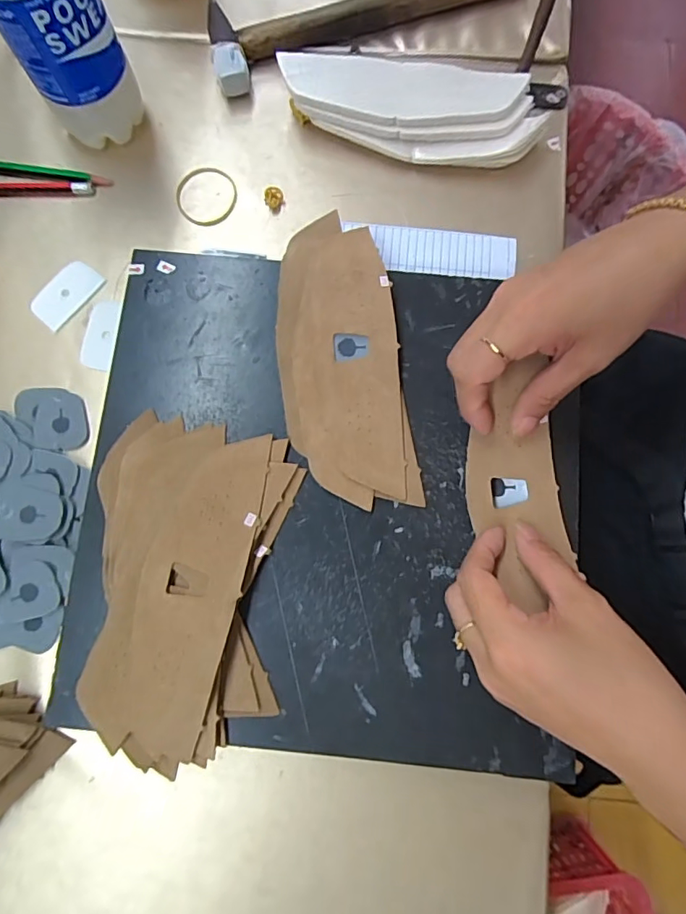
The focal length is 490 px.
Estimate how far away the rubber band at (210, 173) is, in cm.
36.8
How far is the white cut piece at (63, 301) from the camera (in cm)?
35.4
